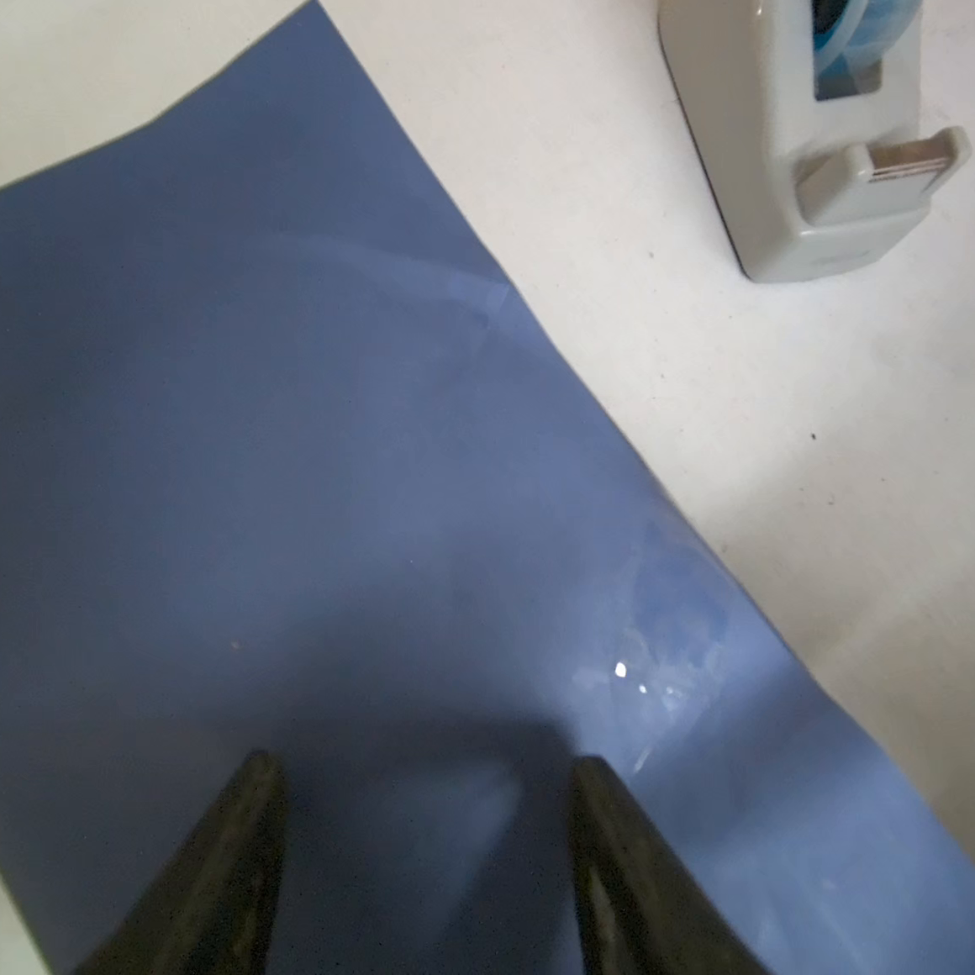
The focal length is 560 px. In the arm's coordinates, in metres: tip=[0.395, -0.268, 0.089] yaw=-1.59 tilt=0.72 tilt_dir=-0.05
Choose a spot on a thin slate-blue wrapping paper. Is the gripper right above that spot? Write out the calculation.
Thin slate-blue wrapping paper: at (76, 356)
Going straight down, the gripper lands at: (417, 717)
Offset right in the picture ≈ -0.066 m
Offset up in the picture ≈ 0.073 m
Picture right, in the arm's axes = (cos(yaw), sin(yaw)) = (cos(-1.59), sin(-1.59)) = (-0.019, -1.000)
Picture up, in the arm's axes = (-sin(yaw), cos(yaw)) = (1.000, -0.019)
Move = offset right × picture right + offset up × picture up = -0.066 × (-0.019, -1.000) + 0.073 × (1.000, -0.019) = (0.074, 0.065) m
New position = tip + move = (0.395, -0.268) + (0.074, 0.065) = (0.469, -0.203) m
Length of the move = √(0.074² + 0.065²) = 0.098 m
Lined up (within 0.02 m)? 0.098 ≥ 0.02, so no
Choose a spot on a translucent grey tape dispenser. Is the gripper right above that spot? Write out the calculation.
Translucent grey tape dispenser: at (787, 44)
Going straight down, the gripper lands at: (417, 717)
Offset right in the picture ≈ 0.110 m
Offset up in the picture ≈ 0.180 m
Picture right, in the arm's axes = (cos(yaw), sin(yaw)) = (cos(-1.59), sin(-1.59)) = (-0.019, -1.000)
Picture up, in the arm's axes = (-sin(yaw), cos(yaw)) = (1.000, -0.019)
Move = offset right × picture right + offset up × picture up = 0.110 × (-0.019, -1.000) + 0.180 × (1.000, -0.019) = (0.178, -0.113) m
New position = tip + move = (0.395, -0.268) + (0.178, -0.113) = (0.573, -0.381) m
Length of the move = √(0.178² + (-0.113)²) = 0.211 m
Lined up (within 0.02 m)? 0.211 ≥ 0.02, so no
